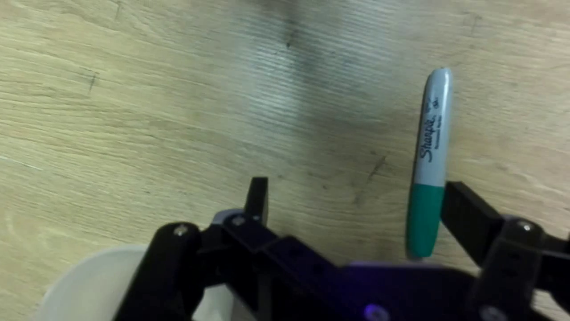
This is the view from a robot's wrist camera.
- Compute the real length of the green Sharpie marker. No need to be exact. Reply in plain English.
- Probably 137 mm.
